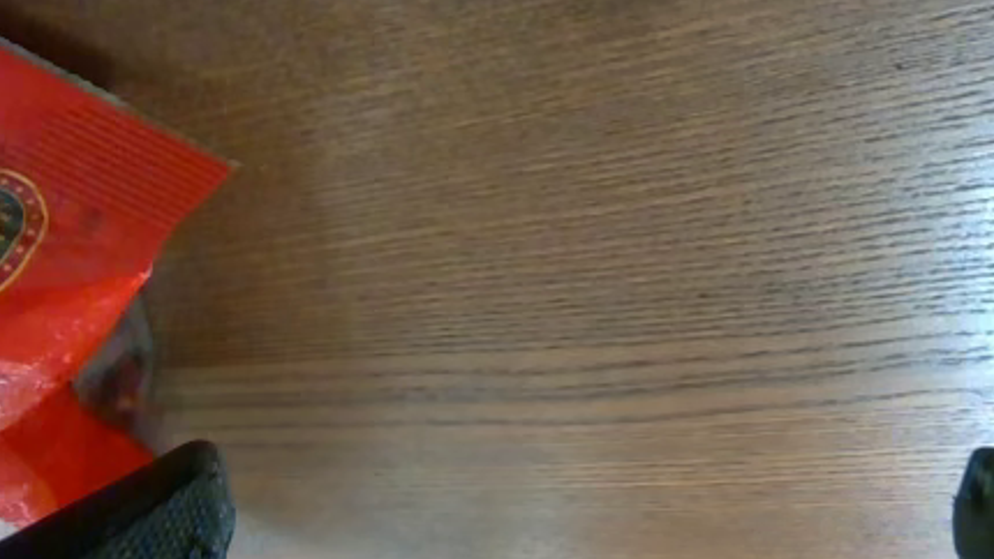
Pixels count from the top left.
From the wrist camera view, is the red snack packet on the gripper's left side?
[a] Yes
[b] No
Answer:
a
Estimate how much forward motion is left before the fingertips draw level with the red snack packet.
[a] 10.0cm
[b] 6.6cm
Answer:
b
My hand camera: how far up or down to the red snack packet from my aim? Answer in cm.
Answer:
Up 1.0cm.
